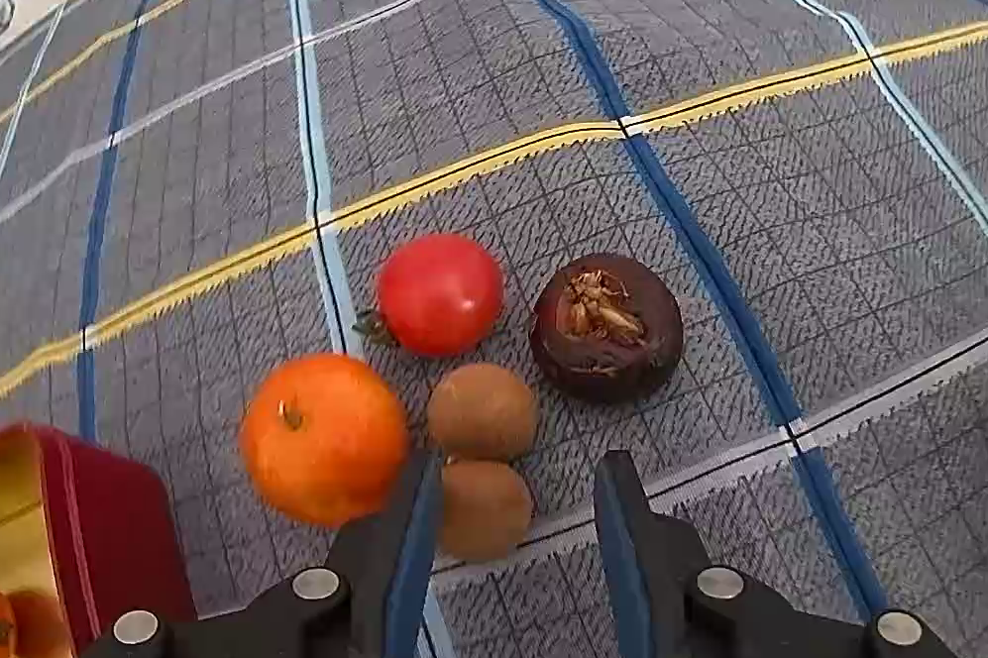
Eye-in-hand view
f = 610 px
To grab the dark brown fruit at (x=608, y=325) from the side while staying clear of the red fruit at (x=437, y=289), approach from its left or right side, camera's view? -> right
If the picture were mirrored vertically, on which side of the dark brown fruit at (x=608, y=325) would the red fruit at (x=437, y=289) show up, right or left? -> left
